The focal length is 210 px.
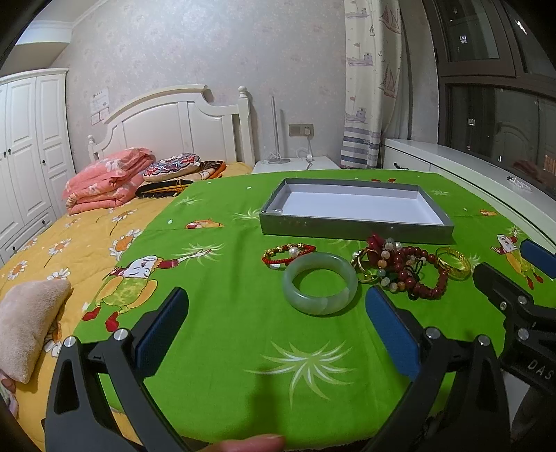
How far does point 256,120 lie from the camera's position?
1.384 metres

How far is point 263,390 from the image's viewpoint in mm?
129

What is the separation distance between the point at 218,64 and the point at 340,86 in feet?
2.937

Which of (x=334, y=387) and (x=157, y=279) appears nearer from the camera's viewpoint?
(x=334, y=387)

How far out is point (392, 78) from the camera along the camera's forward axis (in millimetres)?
758

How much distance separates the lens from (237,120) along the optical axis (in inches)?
53.31

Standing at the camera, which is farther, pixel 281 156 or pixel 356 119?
pixel 281 156

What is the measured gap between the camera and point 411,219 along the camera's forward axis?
1.048 feet

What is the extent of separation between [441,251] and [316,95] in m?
1.429

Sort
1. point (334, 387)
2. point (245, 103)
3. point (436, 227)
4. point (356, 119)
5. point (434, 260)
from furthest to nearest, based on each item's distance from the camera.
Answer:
point (245, 103), point (356, 119), point (436, 227), point (434, 260), point (334, 387)

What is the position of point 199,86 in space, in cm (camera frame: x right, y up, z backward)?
(-54.9, 99.6, -119.6)

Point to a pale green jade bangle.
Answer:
(320, 288)

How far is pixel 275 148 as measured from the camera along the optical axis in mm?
1482

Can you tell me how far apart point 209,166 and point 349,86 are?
1.030 meters

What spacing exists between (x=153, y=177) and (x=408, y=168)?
4.250 feet

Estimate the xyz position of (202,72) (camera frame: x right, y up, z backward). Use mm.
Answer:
(-548, 1132, -1187)

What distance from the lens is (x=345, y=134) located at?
119.3 cm

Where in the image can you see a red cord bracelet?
[288, 253]

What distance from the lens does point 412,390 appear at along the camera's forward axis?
0.126 feet
